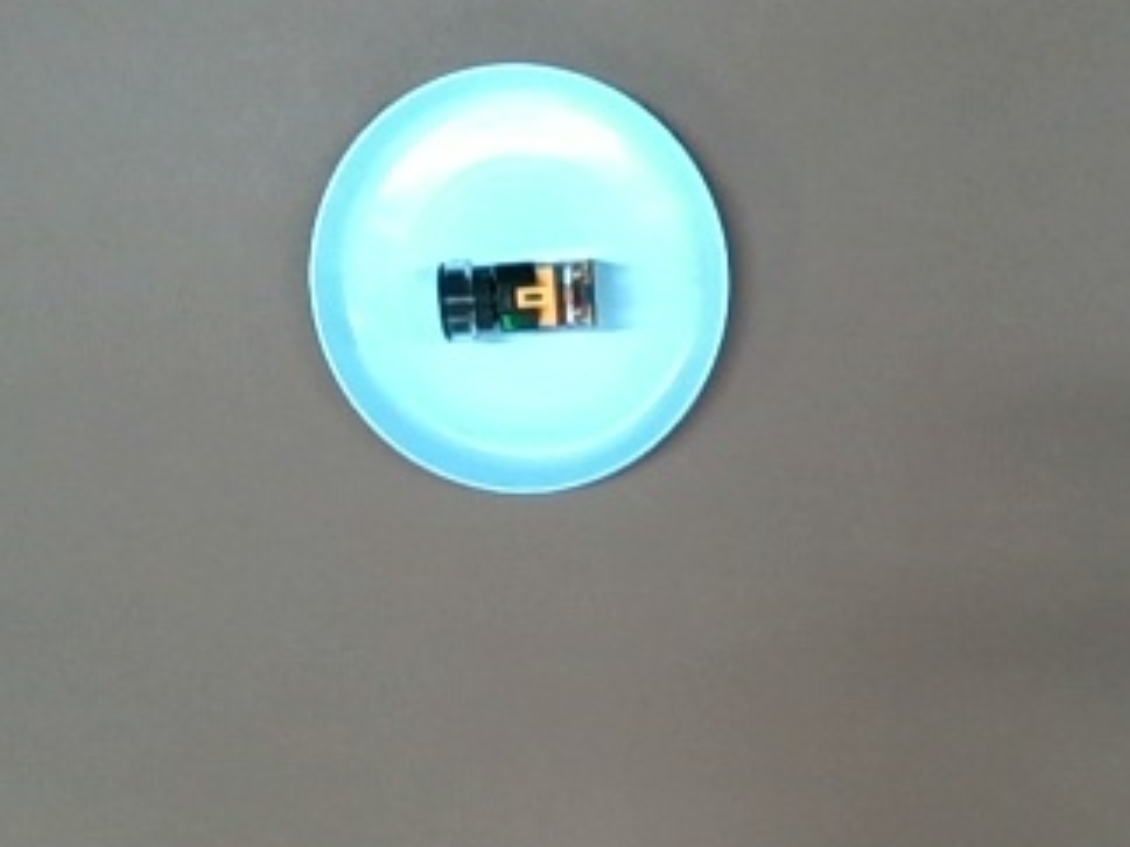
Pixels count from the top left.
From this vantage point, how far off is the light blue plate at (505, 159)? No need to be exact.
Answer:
Estimated at 59 cm.
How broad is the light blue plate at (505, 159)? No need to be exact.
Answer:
19 cm wide.
